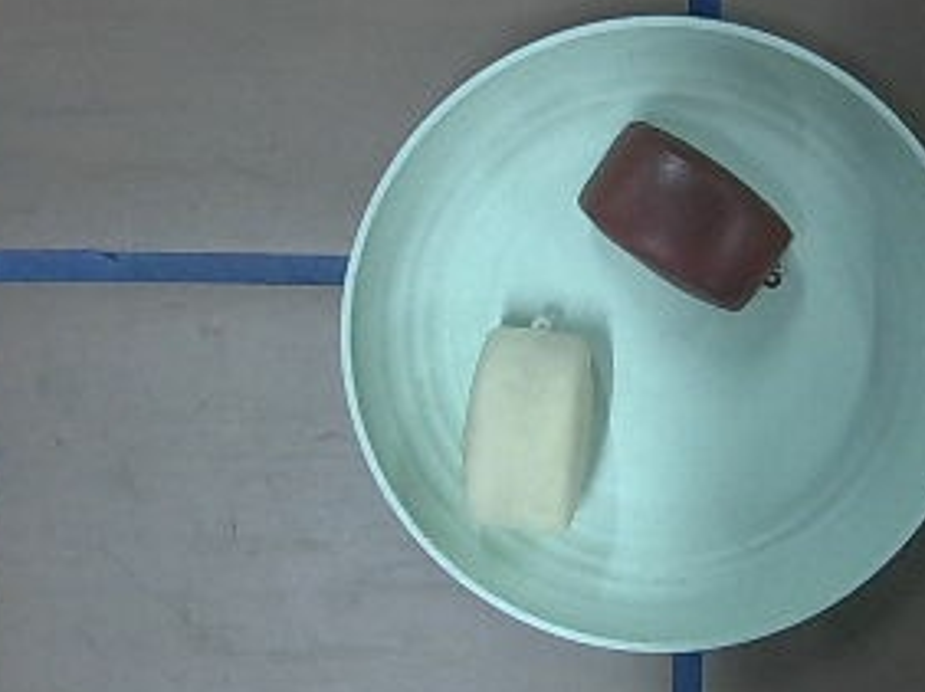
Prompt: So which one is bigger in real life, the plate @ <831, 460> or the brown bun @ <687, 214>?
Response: the plate

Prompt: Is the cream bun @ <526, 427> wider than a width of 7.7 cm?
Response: nope

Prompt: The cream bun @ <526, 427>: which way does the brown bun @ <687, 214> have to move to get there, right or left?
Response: left

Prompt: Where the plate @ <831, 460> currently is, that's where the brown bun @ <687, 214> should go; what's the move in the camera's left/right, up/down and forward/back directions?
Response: 4.9 cm right, then 7.7 cm down, then 4.9 cm forward

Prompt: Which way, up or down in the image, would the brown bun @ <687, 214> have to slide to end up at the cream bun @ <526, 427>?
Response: down

